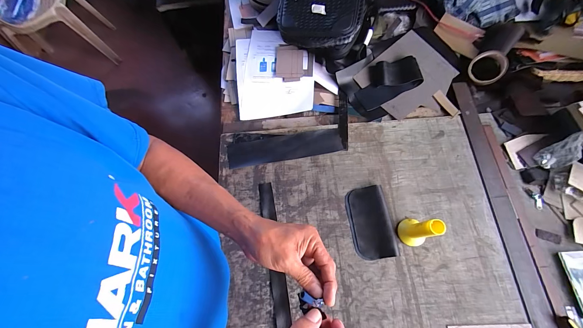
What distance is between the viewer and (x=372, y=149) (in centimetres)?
67.2

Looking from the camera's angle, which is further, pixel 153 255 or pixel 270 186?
pixel 270 186

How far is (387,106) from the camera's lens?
2.369ft

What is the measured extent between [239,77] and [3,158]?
0.646 m

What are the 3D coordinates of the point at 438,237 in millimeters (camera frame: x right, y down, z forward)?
(343, 172, 582)

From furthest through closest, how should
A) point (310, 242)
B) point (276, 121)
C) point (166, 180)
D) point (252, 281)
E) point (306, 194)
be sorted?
point (276, 121)
point (306, 194)
point (252, 281)
point (166, 180)
point (310, 242)

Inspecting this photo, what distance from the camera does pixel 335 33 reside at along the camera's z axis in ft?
2.270

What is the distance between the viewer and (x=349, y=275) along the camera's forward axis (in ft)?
1.840

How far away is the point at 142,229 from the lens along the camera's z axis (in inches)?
10.15

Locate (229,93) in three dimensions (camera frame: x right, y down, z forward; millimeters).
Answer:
(-195, -219, 784)

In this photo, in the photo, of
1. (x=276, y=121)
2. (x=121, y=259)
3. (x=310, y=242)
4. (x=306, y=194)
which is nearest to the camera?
(x=121, y=259)

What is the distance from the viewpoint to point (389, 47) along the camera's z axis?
0.770m

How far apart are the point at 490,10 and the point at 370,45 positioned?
376 millimetres

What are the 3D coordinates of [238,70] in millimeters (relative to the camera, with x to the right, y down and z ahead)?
(-165, -291, 778)

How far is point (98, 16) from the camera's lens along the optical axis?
2.009 m

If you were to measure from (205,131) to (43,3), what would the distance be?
1.310m

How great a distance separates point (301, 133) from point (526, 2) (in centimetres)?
84.6

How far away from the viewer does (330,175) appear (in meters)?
0.645

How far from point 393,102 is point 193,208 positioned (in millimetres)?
617

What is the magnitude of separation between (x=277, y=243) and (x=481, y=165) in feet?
2.081

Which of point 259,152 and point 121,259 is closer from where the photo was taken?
point 121,259

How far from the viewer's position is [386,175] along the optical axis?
2.104ft

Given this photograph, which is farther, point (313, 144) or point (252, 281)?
point (313, 144)
